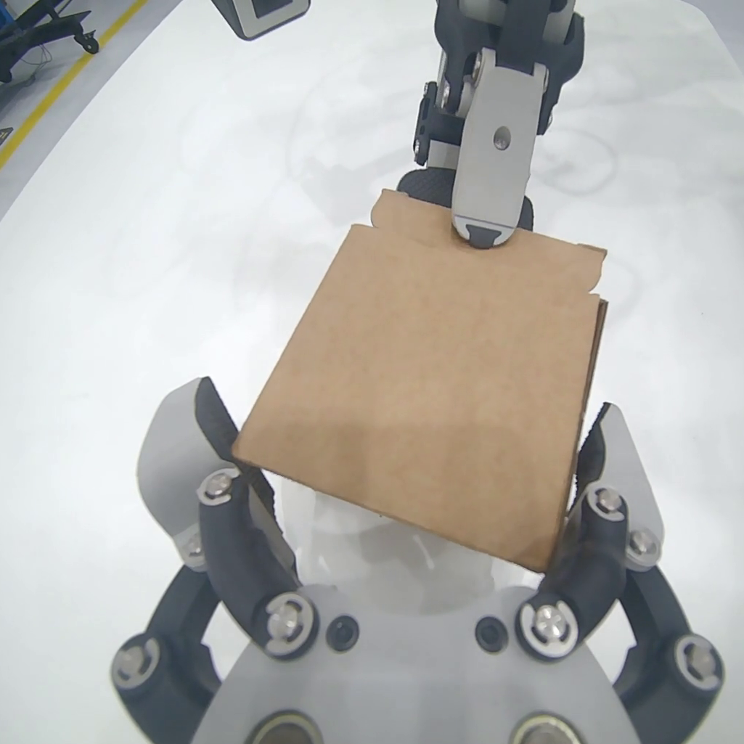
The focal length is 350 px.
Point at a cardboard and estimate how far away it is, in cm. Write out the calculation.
Position in the image: (428, 387)
Edges: (303, 316), (582, 415)
Span in the image = sqrt((582 - 303)^2 + (415 - 316)^2) = 296 px
Real span: about 8.4 cm
Depth = focal length * real span / span in the image = 350 * 8.4 / 296 = 9.9 cm
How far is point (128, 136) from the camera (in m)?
0.247
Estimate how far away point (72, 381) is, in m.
0.176
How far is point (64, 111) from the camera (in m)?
1.284
